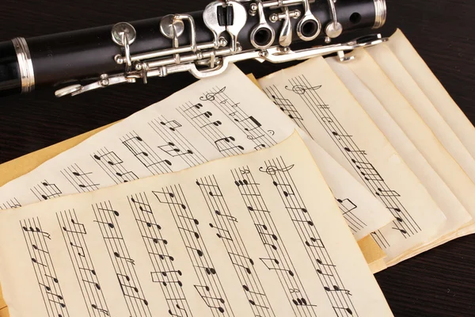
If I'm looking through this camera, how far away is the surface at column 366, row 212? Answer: 50.2 centimeters
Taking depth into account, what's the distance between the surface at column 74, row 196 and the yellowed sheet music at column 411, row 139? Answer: 19.9 centimeters
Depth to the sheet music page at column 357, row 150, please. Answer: 53.1 centimeters
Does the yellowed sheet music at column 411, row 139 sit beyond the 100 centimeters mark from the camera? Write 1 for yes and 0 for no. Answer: 0
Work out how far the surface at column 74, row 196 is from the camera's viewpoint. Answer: 49.2 centimeters
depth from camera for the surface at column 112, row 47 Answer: 52.6 centimeters
